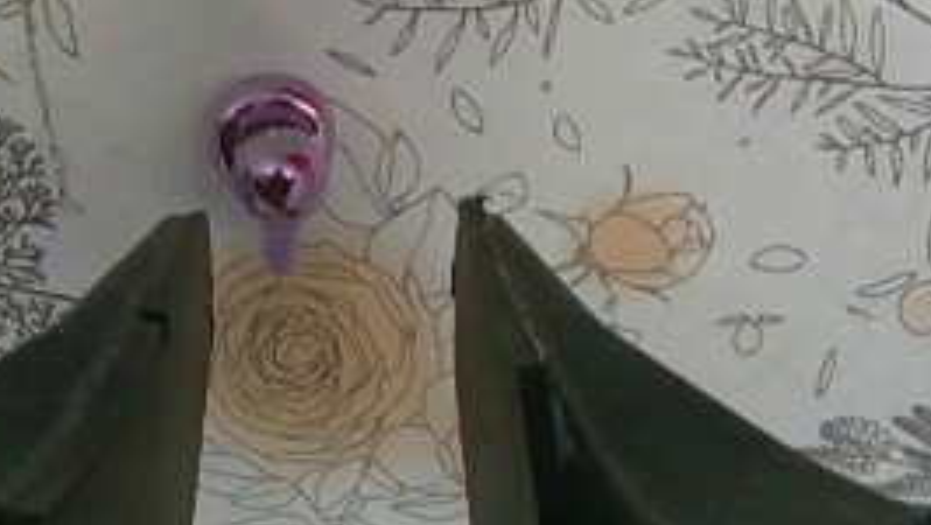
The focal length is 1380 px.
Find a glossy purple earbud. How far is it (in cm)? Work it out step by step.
Location: (278, 131)
Edge pixels: (274, 78), (274, 271)
Span in pixels = 271 - 78 = 193 px
Real span ≈ 2.9 cm
Distance from the camera = focal length · real span / span in pixels = 1380 · 2.9 / 193 = 20.7 cm
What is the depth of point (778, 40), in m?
0.203
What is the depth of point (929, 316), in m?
0.216
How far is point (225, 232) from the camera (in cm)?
21.1
